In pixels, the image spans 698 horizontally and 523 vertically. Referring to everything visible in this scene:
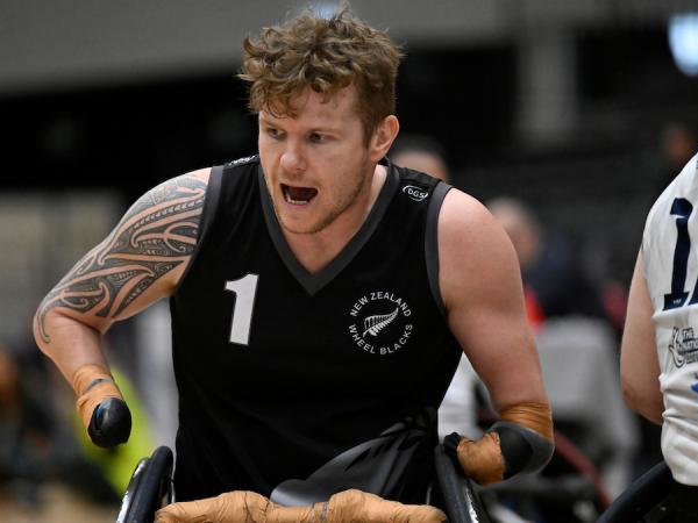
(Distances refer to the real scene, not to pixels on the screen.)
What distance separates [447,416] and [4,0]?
2535cm

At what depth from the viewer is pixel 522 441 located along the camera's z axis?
5.80 metres

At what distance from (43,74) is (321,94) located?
28.3 meters

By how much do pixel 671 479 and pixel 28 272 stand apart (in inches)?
1218

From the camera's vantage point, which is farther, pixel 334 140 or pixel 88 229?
pixel 88 229

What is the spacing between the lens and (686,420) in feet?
16.7

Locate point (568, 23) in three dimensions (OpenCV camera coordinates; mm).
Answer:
(2252, -2443, 27060)

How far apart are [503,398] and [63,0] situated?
27515mm

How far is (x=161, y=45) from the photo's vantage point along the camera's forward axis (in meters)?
32.3

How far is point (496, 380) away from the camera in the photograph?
237 inches

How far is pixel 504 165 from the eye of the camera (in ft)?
75.8

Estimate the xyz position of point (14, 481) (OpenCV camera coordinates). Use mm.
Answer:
(-2709, 1786, 21383)

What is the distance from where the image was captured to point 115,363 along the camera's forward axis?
19.2m

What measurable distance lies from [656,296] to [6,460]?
1613cm

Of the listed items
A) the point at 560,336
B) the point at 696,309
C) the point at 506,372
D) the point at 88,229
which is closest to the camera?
the point at 696,309

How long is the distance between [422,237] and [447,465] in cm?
63

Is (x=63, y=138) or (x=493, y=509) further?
(x=63, y=138)

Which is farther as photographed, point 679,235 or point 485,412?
point 485,412

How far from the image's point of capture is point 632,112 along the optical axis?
24.1 m

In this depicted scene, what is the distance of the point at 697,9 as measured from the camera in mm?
22086

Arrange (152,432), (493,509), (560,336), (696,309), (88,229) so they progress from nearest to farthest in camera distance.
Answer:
1. (696,309)
2. (493,509)
3. (560,336)
4. (152,432)
5. (88,229)

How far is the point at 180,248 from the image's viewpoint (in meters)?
6.12

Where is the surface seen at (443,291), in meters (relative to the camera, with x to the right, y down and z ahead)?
(0.21, 0.07, 5.97)
